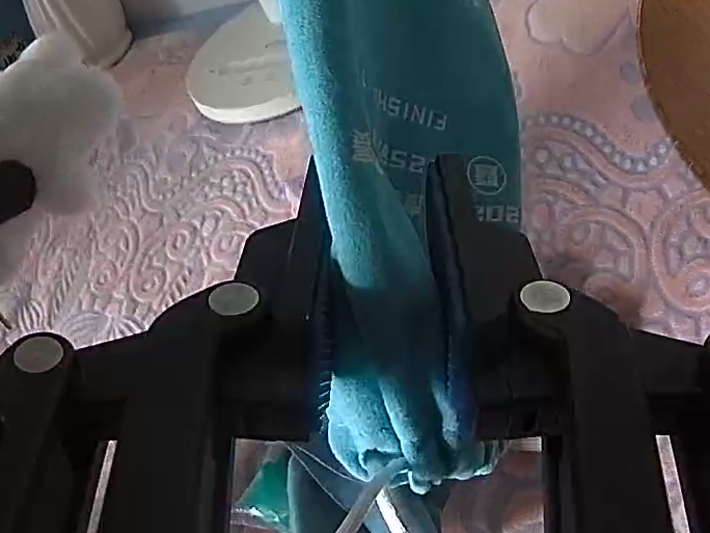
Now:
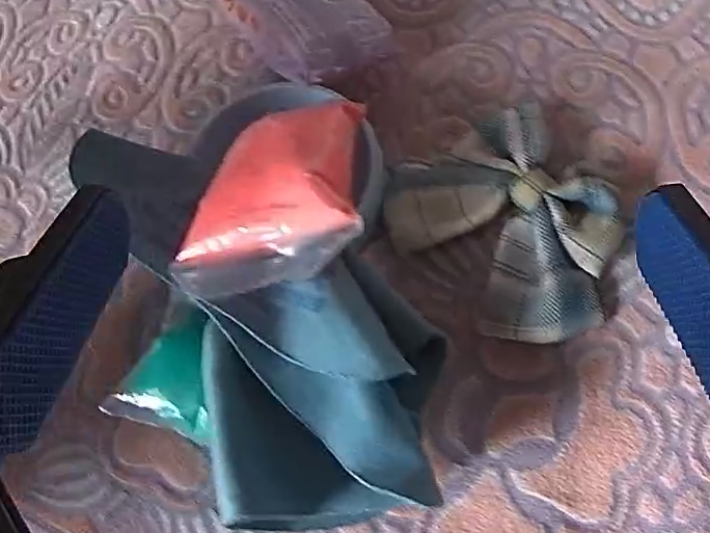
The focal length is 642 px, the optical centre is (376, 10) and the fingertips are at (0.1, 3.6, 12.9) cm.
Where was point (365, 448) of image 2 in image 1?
out of view
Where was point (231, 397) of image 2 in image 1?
[306, 506]
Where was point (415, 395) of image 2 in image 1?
[439, 495]
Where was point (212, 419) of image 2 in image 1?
[293, 521]
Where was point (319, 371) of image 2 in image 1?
[364, 483]
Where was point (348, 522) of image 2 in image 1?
out of view
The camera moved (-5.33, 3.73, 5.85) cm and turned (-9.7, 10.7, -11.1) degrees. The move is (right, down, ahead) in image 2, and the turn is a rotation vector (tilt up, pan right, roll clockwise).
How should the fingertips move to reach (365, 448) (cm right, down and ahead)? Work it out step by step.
Same point in image 1: out of view, so can't triangulate
Estimated depth ≈ 12.0 cm
Right of the camera ≈ -0.2 cm
Down from the camera ≈ 9.8 cm
From the fingertips = (right, down, depth) - fingertips = (-0.2, 9.8, 12.0) - (0.1, 3.6, 12.9) = (-0.3, 6.2, -0.9) cm
Would the fingertips close on that exact spot? no
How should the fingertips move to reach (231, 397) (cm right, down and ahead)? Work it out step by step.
Same point in image 1: (306, 506)
Lens distortion: too large to triangulate
Estimated depth ≈ 13.0 cm
Right of the camera ≈ -3.4 cm
Down from the camera ≈ 9.2 cm
From the fingertips = (right, down, depth) - fingertips = (-3.4, 9.2, 13.0) - (0.1, 3.6, 12.9) = (-3.5, 5.6, 0.1) cm
Would the fingertips close on that exact spot? no
